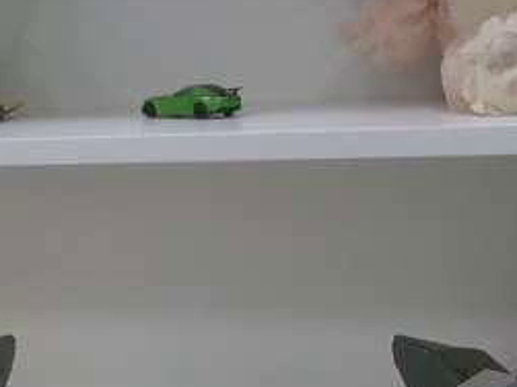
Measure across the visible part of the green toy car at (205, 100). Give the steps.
True size ~ 7.9 cm
Endpoints: (142, 103), (241, 99)
Apparent size = sqrt((241 - 142)**2 + (103 - 99)**2) = 99 px
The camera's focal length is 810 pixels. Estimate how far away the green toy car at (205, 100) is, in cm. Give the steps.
Depth = focal length * true size / apparent size = 810 * 7.9 / 99 = 64.6 cm
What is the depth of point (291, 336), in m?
0.77
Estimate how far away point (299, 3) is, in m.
0.72
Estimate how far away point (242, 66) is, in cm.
74.0
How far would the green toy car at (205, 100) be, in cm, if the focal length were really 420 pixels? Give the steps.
Depth = focal length * true size / apparent size = 420 * 7.9 / 99 = 33.5 cm
